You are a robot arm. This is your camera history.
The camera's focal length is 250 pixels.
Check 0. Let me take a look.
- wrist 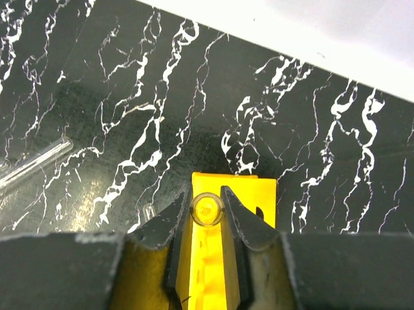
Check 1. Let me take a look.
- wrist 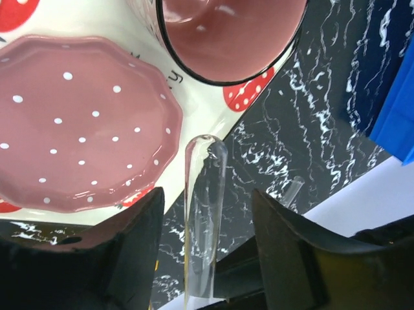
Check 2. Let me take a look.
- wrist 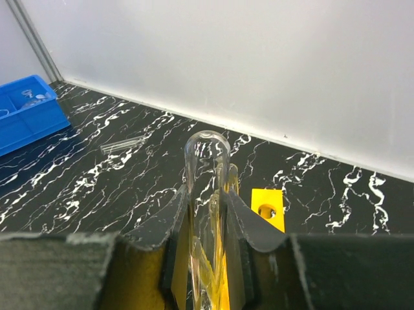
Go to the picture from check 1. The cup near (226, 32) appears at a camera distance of 17.3 centimetres.
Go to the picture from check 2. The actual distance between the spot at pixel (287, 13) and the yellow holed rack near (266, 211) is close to 30.6 centimetres.
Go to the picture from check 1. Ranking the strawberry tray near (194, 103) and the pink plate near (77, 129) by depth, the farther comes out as the strawberry tray.
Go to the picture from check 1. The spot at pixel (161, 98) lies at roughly 25.5 centimetres from the camera.
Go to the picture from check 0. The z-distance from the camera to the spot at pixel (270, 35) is 32.7 centimetres.
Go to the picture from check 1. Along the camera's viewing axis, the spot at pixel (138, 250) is 9.6 centimetres out.
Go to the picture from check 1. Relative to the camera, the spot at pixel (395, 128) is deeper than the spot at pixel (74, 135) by 20.7 centimetres.
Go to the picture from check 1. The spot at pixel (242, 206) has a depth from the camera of 49.5 centimetres.
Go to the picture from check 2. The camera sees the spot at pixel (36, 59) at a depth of 83.4 centimetres.
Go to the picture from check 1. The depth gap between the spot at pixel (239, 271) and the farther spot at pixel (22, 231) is 14.6 centimetres.
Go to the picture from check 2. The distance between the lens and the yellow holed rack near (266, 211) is 31.3 centimetres.
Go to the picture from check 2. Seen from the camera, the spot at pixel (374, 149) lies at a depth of 45.1 centimetres.
